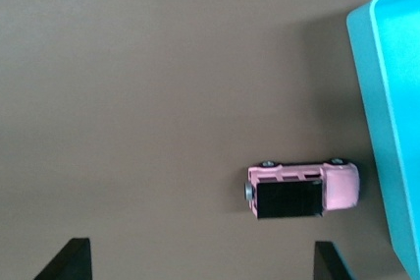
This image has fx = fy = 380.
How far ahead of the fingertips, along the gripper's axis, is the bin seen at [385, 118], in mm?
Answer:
198 mm
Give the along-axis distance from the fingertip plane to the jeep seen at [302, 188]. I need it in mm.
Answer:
233 mm
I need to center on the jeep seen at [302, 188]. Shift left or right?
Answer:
right
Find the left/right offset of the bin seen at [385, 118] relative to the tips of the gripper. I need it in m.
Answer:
right by 0.159 m
